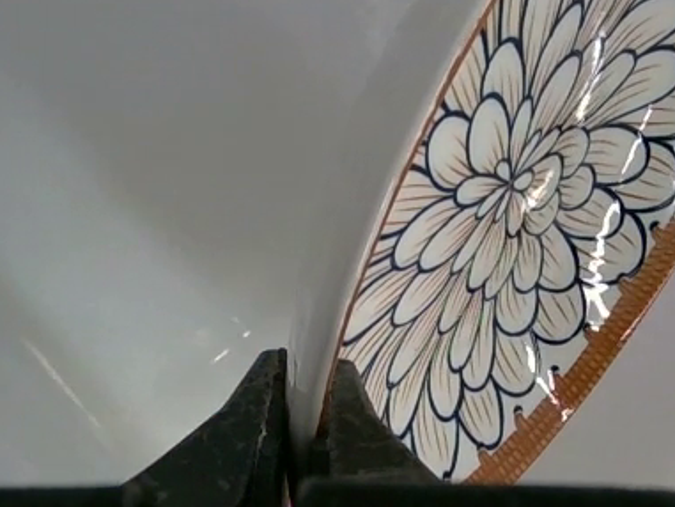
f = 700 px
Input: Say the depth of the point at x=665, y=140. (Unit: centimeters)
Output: ~22.3 cm
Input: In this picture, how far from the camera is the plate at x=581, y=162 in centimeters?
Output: ~21.4 cm
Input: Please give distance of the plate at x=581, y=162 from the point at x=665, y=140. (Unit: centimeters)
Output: ~3.2 cm
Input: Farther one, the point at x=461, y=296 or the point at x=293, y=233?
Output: The point at x=293, y=233
